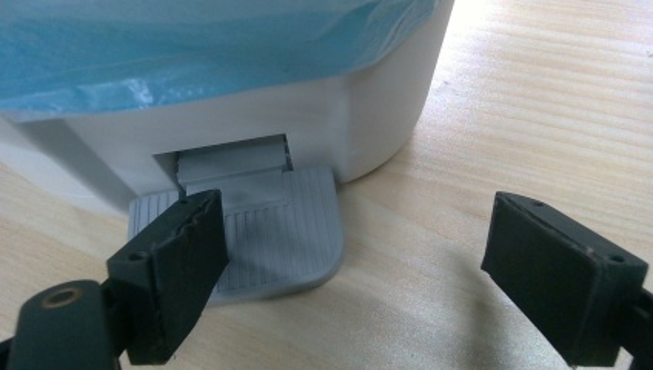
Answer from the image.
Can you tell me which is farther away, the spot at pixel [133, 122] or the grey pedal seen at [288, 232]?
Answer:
The grey pedal seen at [288, 232] lies farther out.
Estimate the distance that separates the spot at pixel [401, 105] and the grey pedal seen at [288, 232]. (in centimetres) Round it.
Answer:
Looks like 6 cm.
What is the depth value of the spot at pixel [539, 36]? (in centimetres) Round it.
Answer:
Around 18 cm.
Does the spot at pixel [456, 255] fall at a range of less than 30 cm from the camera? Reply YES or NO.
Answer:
YES
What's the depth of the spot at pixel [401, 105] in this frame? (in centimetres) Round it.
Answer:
11 cm.
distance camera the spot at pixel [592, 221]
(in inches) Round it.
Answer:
It's roughly 5 in from the lens.
